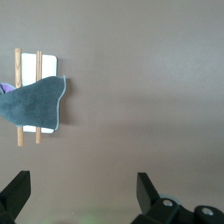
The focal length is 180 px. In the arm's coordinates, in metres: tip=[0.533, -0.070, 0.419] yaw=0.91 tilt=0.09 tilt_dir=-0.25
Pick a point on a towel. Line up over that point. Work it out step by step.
Towel: at (31, 103)
Going straight down, the gripper lands at: (87, 110)
Error right in the picture: about -0.136 m
Error up in the picture: about 0.041 m
Picture right, in the arm's axes = (cos(yaw), sin(yaw)) = (cos(0.91), sin(0.91)) = (0.614, 0.790)
Picture up, in the arm's axes = (-sin(yaw), cos(yaw)) = (-0.790, 0.614)
Move = error right * picture right + error up * picture up = -0.136 * (0.614, 0.790) + 0.041 * (-0.790, 0.614) = (-0.116, -0.082) m
Goal = tip + move = (0.533, -0.070) + (-0.116, -0.082) = (0.417, -0.152) m
Length of the move = sqrt((-0.116)^2 + (-0.082)^2) = 0.142 m
Lined up already (within 0.02 m)? 0.142 >= 0.02, so no
